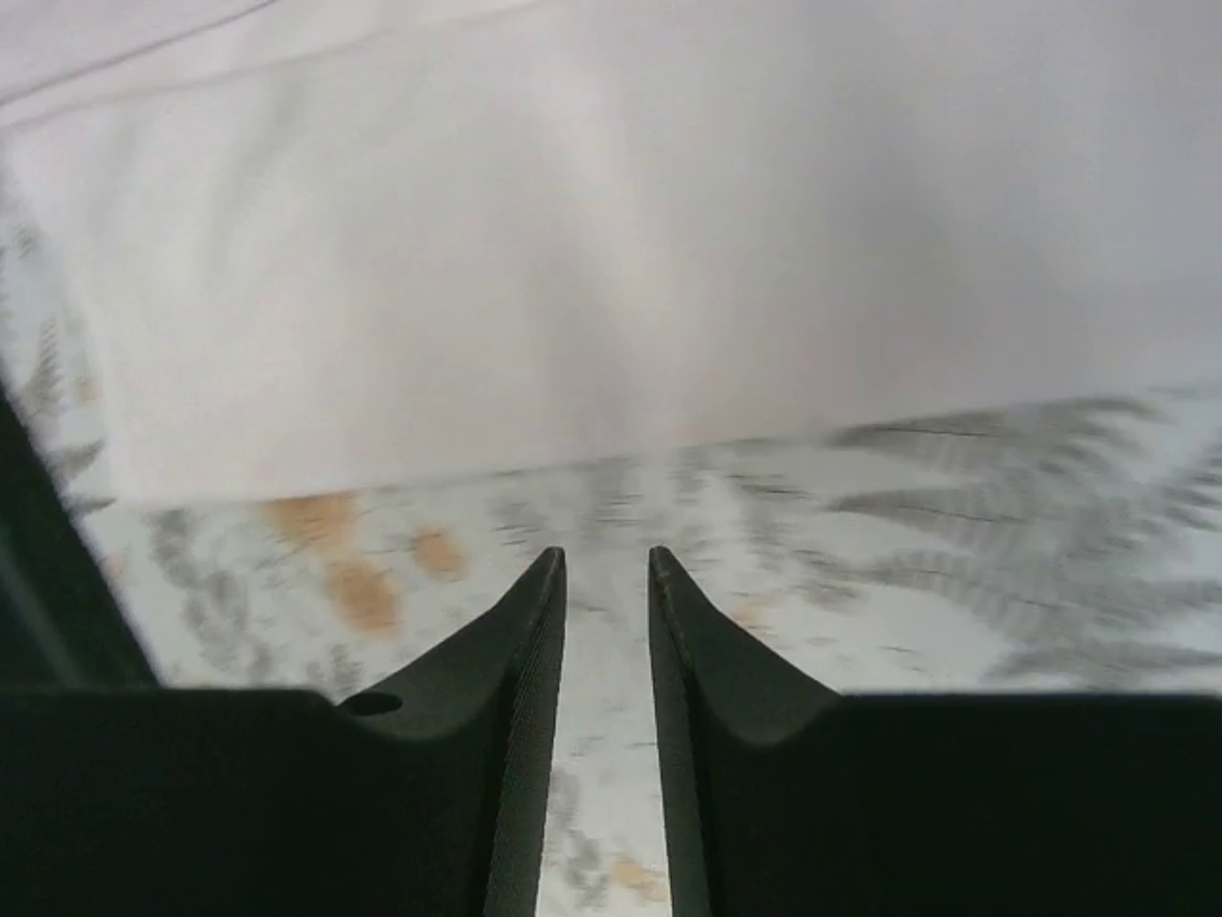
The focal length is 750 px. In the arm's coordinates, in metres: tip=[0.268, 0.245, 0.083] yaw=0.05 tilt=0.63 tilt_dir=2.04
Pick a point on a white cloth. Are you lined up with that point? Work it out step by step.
White cloth: at (527, 234)
Spot straight below the gripper: (679, 462)
Offset right in the image: about -0.043 m
Offset up in the image: about 0.062 m
Image right, in the arm's axes = (cos(yaw), sin(yaw)) = (cos(0.05), sin(0.05)) = (0.999, 0.050)
Image up, in the arm's axes = (-sin(yaw), cos(yaw)) = (-0.050, 0.999)
Move = offset right * image right + offset up * image up = -0.043 * (0.999, 0.050) + 0.062 * (-0.050, 0.999) = (-0.046, 0.060) m
Target = tip + move = (0.268, 0.245) + (-0.046, 0.060) = (0.222, 0.305) m
Length of the move = sqrt((-0.046)^2 + 0.060^2) = 0.076 m
Lined up (within 0.02 m)? 0.076 >= 0.02, so no
